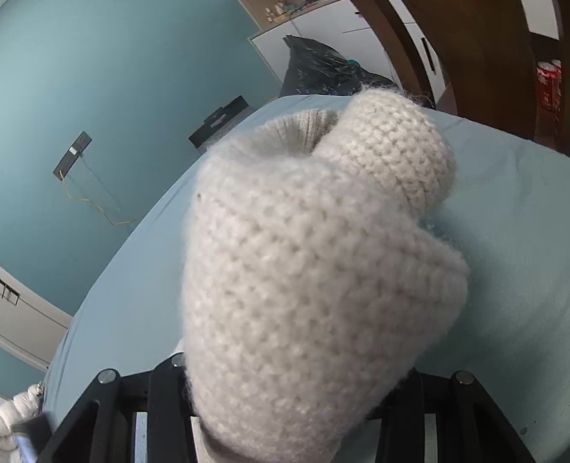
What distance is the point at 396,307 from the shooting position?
0.051 meters

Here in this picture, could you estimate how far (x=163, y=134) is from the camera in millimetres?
1499

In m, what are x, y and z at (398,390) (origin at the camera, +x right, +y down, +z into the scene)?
(0.035, 0.049, 0.063)

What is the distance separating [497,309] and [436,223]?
78 mm

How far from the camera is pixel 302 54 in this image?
0.976 meters

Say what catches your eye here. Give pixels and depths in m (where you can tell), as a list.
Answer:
- cream knit garment (318,279): 0.049 m
- bed (535,254)

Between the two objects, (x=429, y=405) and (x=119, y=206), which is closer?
(x=429, y=405)

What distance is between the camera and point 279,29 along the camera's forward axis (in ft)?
3.727

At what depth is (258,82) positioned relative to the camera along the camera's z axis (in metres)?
1.617

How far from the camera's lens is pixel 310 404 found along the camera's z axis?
0.053m

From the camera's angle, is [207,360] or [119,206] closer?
[207,360]

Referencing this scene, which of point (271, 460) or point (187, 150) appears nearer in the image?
point (271, 460)

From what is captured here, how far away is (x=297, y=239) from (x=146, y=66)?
182.0 centimetres

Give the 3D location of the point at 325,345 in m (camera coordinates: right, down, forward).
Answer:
(0.009, 0.024, 0.051)

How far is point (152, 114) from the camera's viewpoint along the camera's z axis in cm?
140.1

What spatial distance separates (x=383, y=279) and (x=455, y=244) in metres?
0.135

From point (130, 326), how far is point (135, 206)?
5.222 ft

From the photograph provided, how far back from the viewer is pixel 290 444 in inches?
2.19
